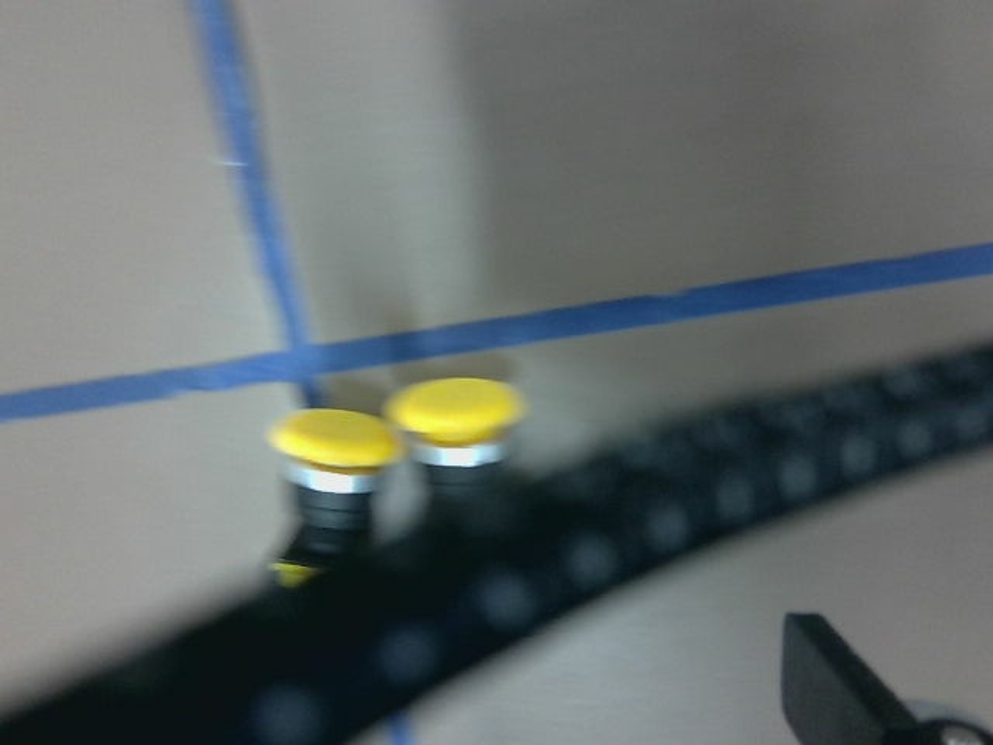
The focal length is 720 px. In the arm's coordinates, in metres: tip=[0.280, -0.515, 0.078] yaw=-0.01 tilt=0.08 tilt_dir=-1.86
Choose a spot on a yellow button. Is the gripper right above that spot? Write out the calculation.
Yellow button: pixel (453, 412)
Spot straight below the gripper: (544, 491)
Gap right in the image ≈ -0.029 m
Gap up in the image ≈ 0.032 m
Image right, in the arm's axes = (cos(yaw), sin(yaw)) = (cos(-0.01), sin(-0.01)) = (1.000, -0.010)
Image up, in the arm's axes = (-sin(yaw), cos(yaw)) = (0.010, 1.000)
Move = gap right × image right + gap up × image up = -0.029 × (1.000, -0.010) + 0.032 × (0.010, 1.000) = (-0.029, 0.032) m
New position = tip + move = (0.280, -0.515) + (-0.029, 0.032) = (0.251, -0.483) m
Distance to move = √((-0.029)² + 0.032²) = 0.043 m
Lined up (within 0.02 m)? 0.043 ≥ 0.02, so no
